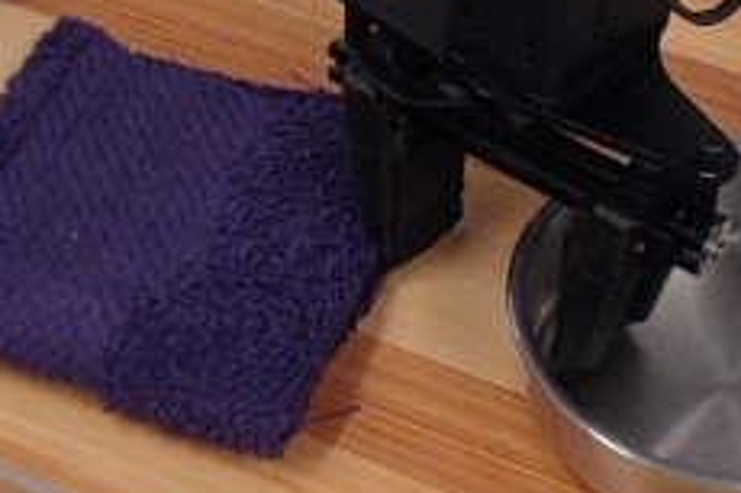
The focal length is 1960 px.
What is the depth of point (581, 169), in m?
0.411
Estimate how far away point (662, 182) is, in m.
0.398
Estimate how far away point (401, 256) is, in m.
0.456
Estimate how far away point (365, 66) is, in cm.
43.0
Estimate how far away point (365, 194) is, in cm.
44.6
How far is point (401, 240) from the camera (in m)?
0.453
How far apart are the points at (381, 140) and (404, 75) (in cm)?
1.5
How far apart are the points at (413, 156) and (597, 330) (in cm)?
5.9
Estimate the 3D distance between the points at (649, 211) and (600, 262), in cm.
1.6
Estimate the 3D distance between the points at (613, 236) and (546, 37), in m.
0.044
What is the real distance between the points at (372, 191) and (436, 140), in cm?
2.0
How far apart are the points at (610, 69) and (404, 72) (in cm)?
4.8
